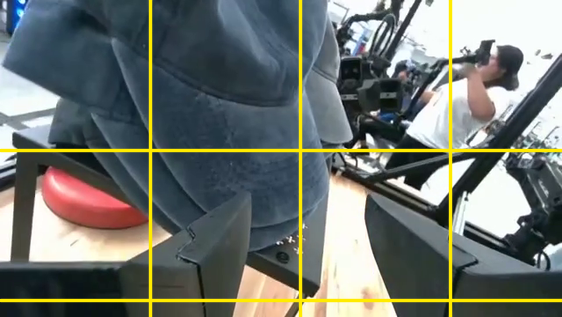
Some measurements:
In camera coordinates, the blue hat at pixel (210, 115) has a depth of 169 millimetres.
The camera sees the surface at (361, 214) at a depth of 631 millimetres.
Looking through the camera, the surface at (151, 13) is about 141 millimetres away.
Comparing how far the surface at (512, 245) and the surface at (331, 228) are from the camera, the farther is the surface at (512, 245).
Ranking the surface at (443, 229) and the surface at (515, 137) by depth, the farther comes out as the surface at (515, 137).
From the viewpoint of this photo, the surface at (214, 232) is 71 millimetres away.
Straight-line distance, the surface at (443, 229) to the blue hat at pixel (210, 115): 135 millimetres.
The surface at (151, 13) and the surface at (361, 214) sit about 578 millimetres from each other.
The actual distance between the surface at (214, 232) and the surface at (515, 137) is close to 835 millimetres.
